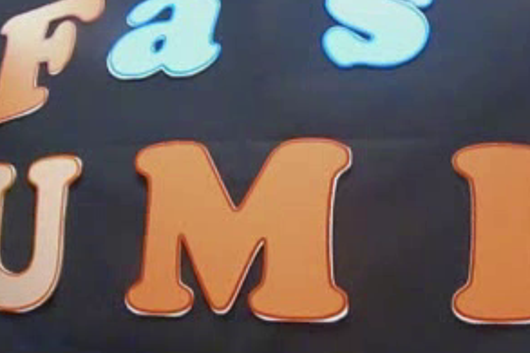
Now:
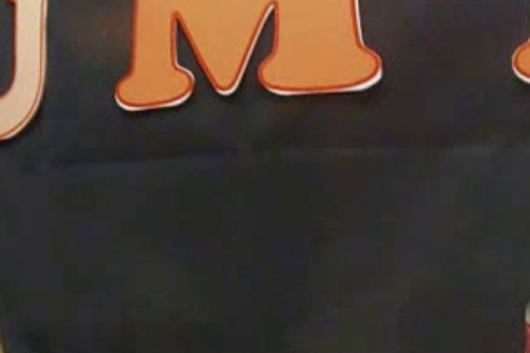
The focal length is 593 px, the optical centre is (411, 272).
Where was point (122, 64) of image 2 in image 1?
[132, 271]
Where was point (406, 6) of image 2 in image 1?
[370, 250]
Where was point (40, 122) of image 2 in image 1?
[53, 304]
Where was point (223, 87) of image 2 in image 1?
[218, 307]
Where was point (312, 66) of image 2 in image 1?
[292, 299]
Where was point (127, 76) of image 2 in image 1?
[136, 284]
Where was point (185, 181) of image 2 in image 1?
out of view
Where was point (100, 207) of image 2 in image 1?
out of view
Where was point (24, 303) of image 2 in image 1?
out of view
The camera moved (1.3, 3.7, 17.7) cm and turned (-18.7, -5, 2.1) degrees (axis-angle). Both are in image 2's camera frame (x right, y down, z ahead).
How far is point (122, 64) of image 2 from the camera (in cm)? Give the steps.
Match in image 1: (132, 271)
Lens distortion: too large to triangulate
Depth by eye: about 65.2 cm
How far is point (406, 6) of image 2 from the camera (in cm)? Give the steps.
Match in image 1: (370, 250)
Lens distortion: too large to triangulate
Depth by eye: about 60.4 cm
